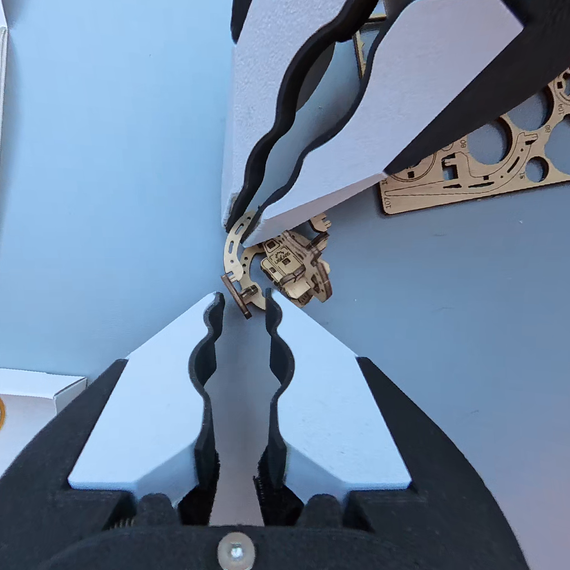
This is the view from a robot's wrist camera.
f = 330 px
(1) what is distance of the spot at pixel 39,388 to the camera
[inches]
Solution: 4.6
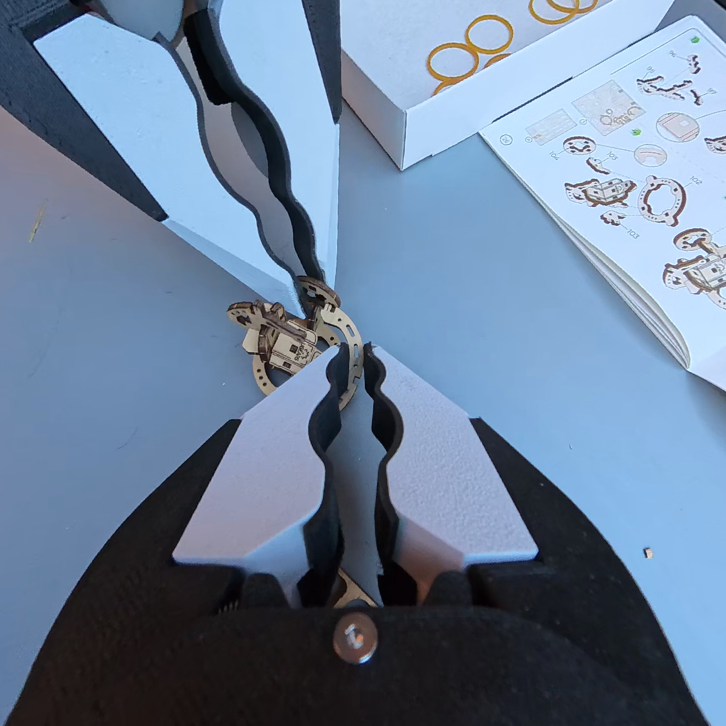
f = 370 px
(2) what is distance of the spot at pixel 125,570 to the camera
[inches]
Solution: 2.4
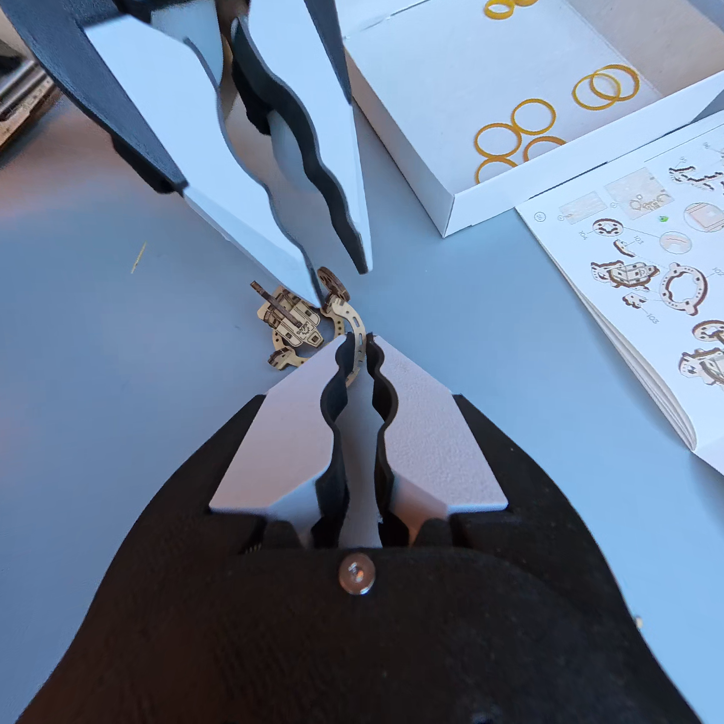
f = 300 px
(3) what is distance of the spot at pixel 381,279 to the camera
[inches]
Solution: 7.0
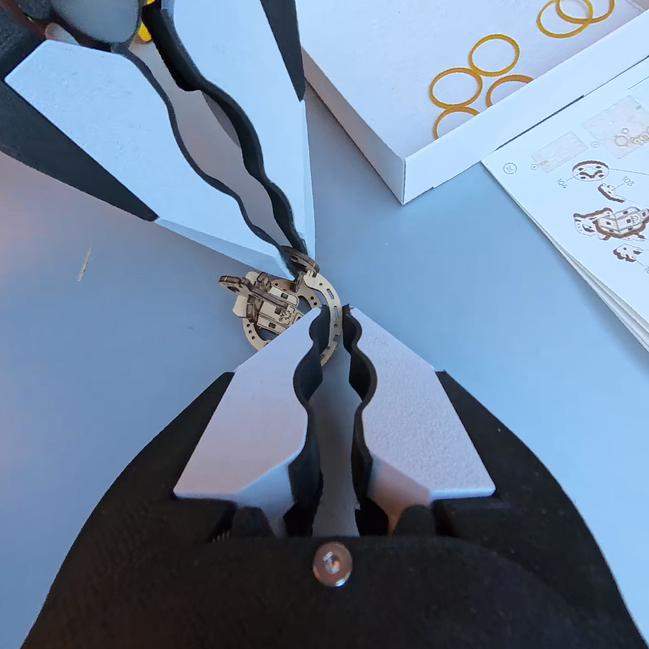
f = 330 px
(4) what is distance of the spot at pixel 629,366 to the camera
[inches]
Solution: 5.3
